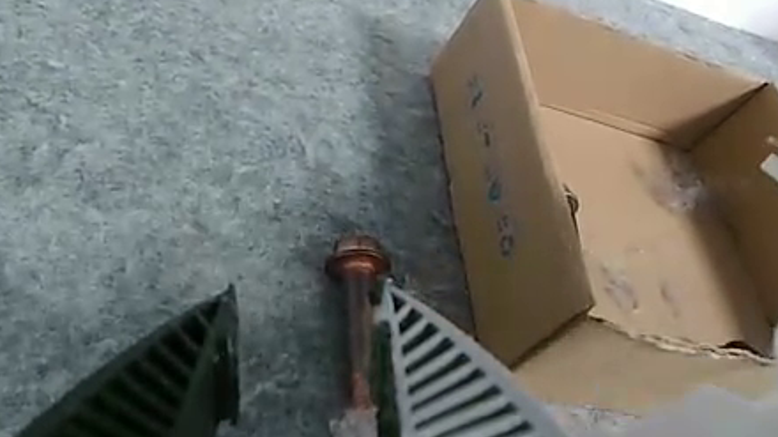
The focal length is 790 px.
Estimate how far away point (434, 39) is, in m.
0.389
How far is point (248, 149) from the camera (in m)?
0.288
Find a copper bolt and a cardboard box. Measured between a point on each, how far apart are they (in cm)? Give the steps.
Copper bolt: at (356, 264), depth ~ 25.7 cm
Cardboard box: at (635, 299), depth ~ 31.2 cm
Gap in the image plane ~ 11.5 cm
Depth gap = 31.2 - 25.7 = 5.5 cm
Distance = sqrt(gap in the image plane**2 + depth gap**2) = sqrt(11.5**2 + 5.5**2) = 12.7 cm
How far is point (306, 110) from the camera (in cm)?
31.6
